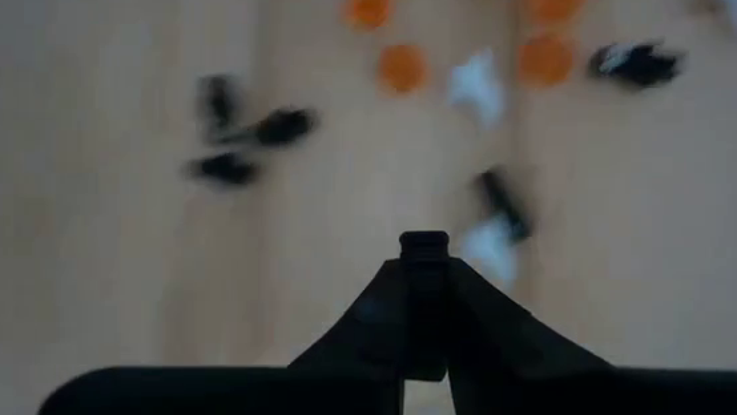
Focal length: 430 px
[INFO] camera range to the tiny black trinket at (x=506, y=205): 7.6in
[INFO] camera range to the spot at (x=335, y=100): 8.6in
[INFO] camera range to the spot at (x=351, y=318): 2.9in
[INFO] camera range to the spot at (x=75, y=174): 9.6in
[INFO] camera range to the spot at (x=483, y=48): 8.1in
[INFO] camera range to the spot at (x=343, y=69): 8.6in
